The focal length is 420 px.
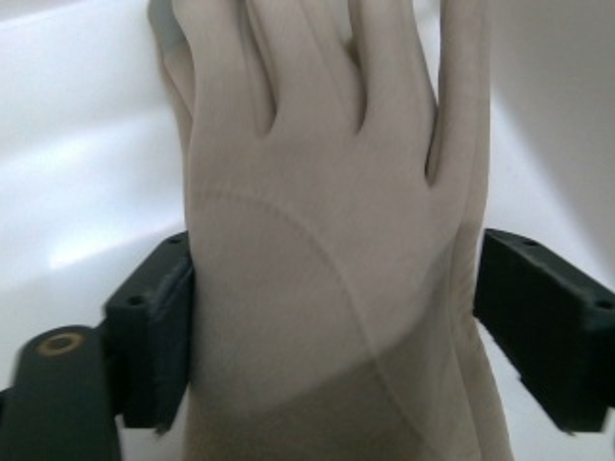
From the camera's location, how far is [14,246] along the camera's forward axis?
133 millimetres

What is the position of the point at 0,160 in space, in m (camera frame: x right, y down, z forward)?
(-0.103, -0.024, 0.139)

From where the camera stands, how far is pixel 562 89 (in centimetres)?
16.8

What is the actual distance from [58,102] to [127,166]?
0.04 metres

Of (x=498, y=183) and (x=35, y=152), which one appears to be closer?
(x=35, y=152)

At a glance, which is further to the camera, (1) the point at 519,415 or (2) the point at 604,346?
(1) the point at 519,415

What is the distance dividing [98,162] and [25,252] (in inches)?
1.47

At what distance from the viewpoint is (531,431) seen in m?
0.12

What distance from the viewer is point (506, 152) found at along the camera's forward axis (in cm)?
16.6

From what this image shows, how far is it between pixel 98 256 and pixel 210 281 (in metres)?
0.07

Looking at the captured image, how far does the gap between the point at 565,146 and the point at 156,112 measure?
0.517ft

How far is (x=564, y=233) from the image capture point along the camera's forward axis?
0.16 metres

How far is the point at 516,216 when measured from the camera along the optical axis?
0.521ft

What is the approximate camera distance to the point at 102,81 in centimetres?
14.9

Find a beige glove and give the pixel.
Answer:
(325, 250)

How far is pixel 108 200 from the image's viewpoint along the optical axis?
0.14 meters

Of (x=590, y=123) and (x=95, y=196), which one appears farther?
(x=590, y=123)

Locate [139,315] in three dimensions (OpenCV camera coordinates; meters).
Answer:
(-0.027, 0.014, 0.066)
